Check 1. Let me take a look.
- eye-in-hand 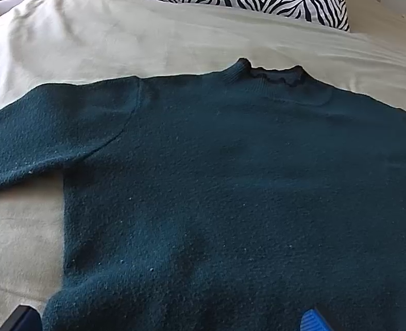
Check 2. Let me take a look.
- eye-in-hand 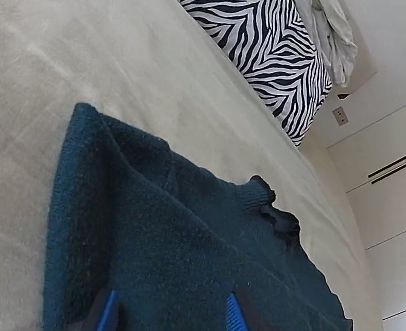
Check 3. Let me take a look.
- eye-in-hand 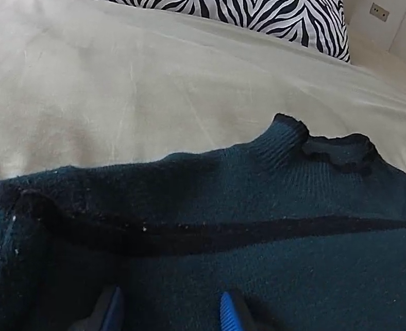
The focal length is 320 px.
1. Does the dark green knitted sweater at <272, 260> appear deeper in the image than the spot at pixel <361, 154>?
No
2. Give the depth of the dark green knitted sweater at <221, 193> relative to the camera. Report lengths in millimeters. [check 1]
261
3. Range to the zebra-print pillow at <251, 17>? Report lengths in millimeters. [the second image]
674
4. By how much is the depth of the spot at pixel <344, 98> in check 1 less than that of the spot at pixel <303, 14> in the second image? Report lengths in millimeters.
417
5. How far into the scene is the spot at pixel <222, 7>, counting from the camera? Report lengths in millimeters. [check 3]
609
